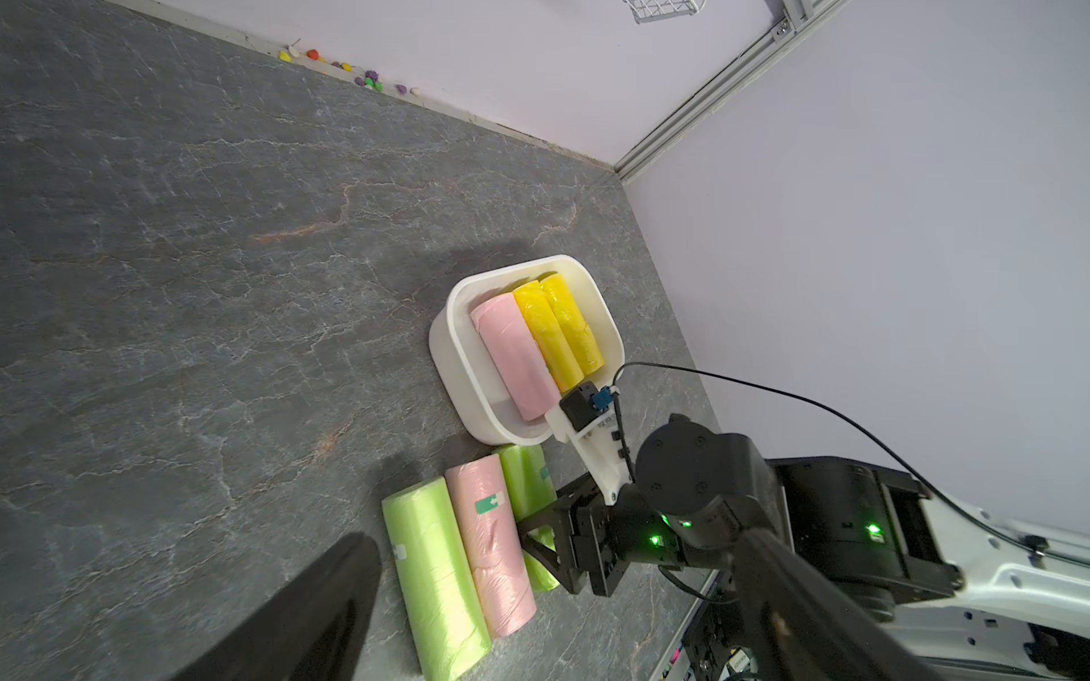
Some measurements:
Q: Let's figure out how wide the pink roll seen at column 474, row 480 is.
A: about 4.6 centimeters
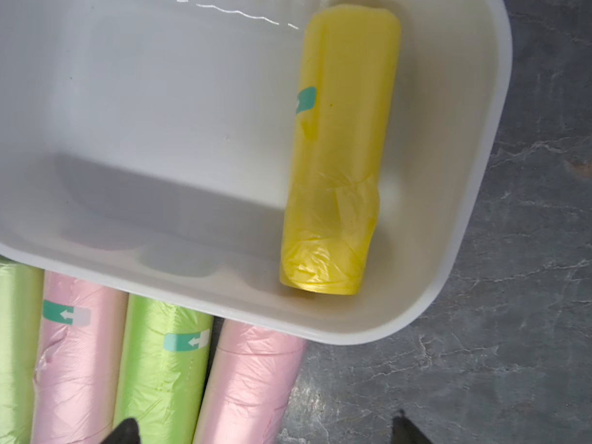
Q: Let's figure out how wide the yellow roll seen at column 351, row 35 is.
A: about 4.3 centimeters
